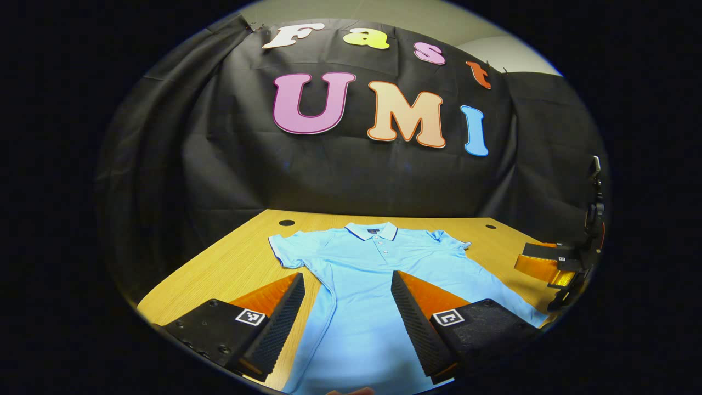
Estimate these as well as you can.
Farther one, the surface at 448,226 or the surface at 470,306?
The surface at 448,226, I'd say.
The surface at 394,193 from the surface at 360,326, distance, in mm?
About 554mm.
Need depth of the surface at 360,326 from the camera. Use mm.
Close to 176mm.
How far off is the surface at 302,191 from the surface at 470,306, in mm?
645mm
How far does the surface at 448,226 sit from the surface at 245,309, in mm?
About 648mm apart.
